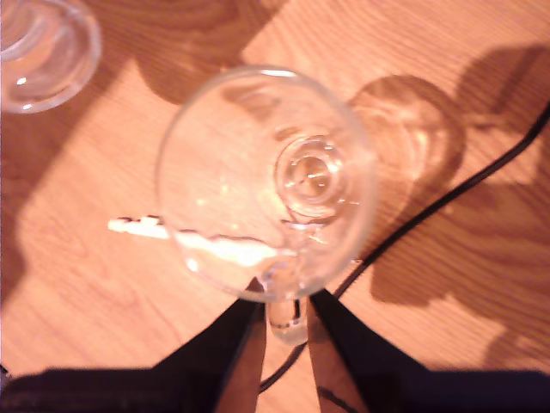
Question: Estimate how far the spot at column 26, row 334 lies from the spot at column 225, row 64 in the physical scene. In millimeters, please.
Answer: 231 millimeters

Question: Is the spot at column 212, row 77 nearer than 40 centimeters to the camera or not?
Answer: Yes

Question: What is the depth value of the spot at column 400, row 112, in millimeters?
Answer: 199 millimeters

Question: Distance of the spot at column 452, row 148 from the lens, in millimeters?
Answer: 194 millimeters

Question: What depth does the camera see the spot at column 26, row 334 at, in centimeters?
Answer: 27.5 centimeters

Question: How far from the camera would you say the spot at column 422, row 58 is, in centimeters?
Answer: 19.4 centimeters

